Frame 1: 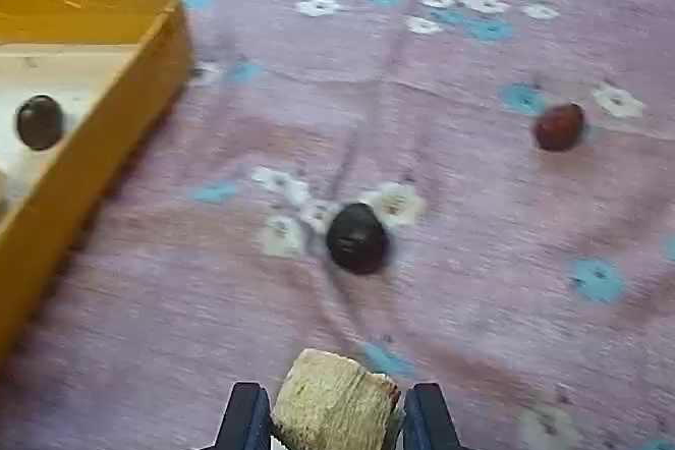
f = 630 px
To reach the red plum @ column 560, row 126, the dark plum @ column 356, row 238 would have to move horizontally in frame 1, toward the right.
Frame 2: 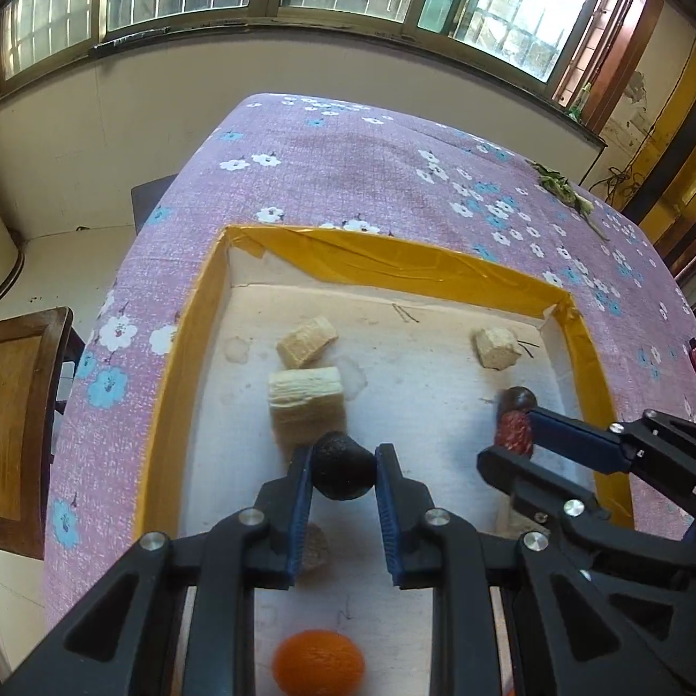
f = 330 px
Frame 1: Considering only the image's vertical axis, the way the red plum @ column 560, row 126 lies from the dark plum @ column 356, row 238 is up.
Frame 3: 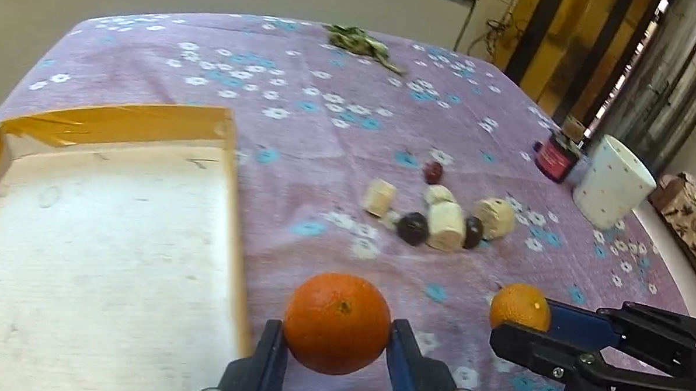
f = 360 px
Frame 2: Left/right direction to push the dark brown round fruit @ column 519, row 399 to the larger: left.
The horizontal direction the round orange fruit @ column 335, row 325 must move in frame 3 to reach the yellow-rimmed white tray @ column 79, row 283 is left.
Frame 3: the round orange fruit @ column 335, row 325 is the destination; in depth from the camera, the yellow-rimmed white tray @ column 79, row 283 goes closer
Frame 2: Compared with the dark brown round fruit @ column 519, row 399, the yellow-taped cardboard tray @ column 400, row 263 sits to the left in the photo.
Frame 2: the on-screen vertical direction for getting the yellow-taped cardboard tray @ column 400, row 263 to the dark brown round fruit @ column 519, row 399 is down
